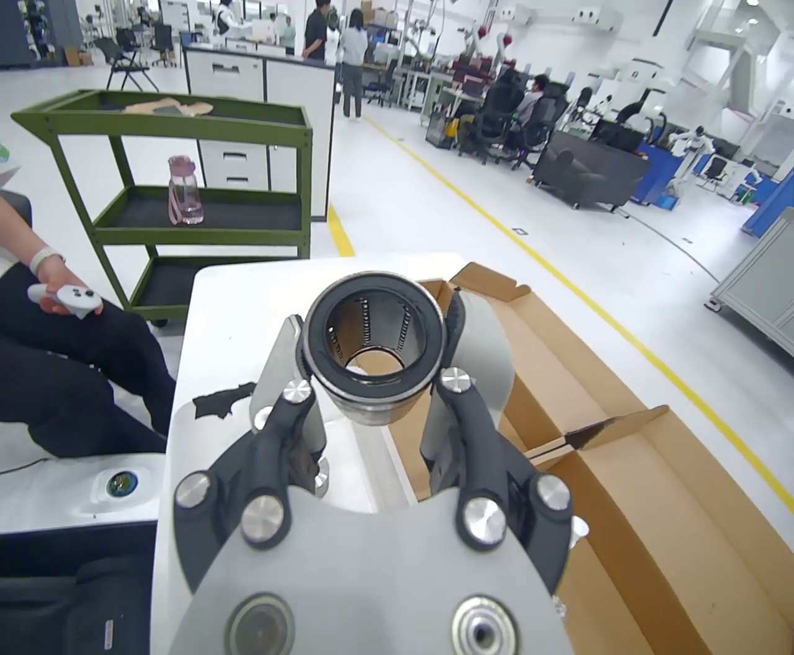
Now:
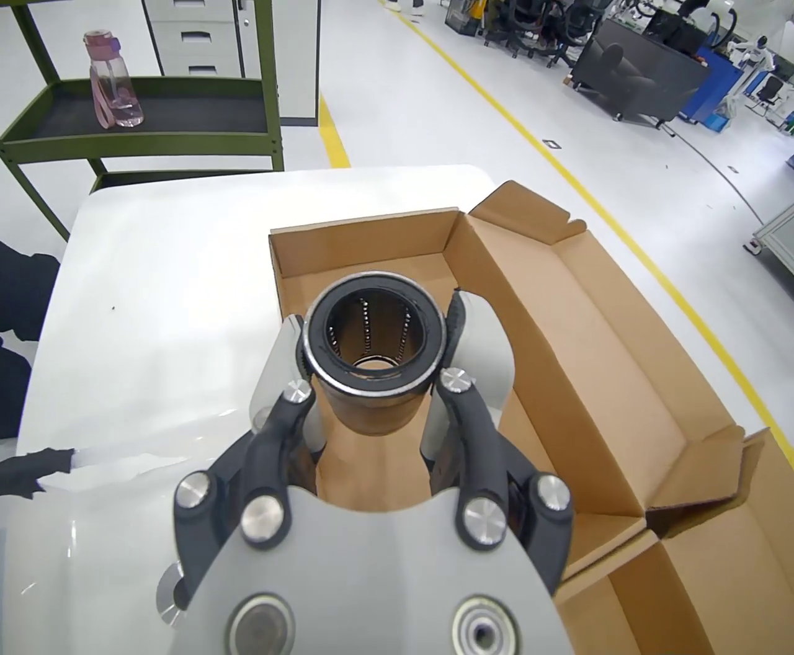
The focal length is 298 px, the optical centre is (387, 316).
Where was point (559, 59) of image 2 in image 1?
[522, 163]
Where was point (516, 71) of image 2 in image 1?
[486, 175]
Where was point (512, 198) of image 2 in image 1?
[475, 273]
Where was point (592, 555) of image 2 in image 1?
[531, 455]
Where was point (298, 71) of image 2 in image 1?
[313, 182]
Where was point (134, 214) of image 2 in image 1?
[232, 285]
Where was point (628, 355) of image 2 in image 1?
[565, 369]
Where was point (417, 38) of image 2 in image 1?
[403, 153]
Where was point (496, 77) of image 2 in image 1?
[471, 180]
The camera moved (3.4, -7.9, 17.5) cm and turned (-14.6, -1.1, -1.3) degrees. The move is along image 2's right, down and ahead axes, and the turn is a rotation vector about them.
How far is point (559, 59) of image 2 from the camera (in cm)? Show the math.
In image 1: (522, 163)
Lens distortion: too large to triangulate
Depth by eye ≈ 304.8 cm
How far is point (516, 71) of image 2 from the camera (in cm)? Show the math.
In image 1: (486, 175)
Lens distortion: too large to triangulate
Depth by eye ≈ 264.2 cm
